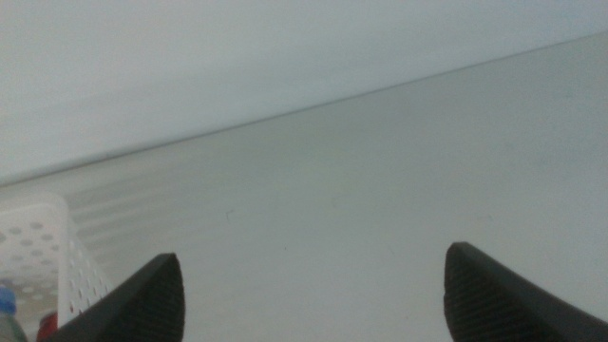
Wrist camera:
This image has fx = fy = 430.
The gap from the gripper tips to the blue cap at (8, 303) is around 33.4 centimetres.
